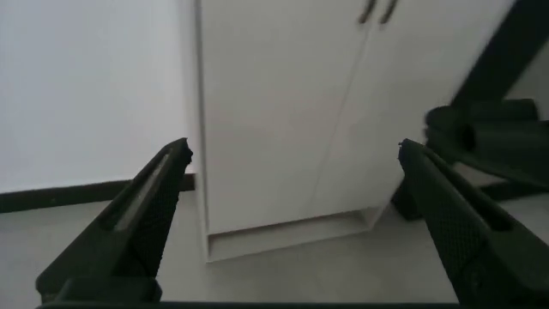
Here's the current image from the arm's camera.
Which has the larger depth value, the spot at pixel (250, 234) or the spot at pixel (81, 108)? spot at pixel (250, 234)
Depth to the spot at pixel (392, 127), please. (in cm) Round it. Leave out the unit. 61
Compute the depth of the spot at pixel (508, 53) in camera coordinates. (in cm) Round it. Leave out the unit. 53
How far away from the viewer does the spot at pixel (37, 166) sit, in cm? Round it. Leave out the unit. 72
If you stretched a string from the spot at pixel (392, 127) straight to the spot at pixel (37, 166), how long would it be, in cm? Round it. Leave out the unit. 88
Work out how far the spot at pixel (78, 196) is from the camera's viewpoint. (in cm) Round it. Leave out the unit. 81
How far does the camera sit from the spot at pixel (215, 277), in cm? Round it. Leave out the unit. 72
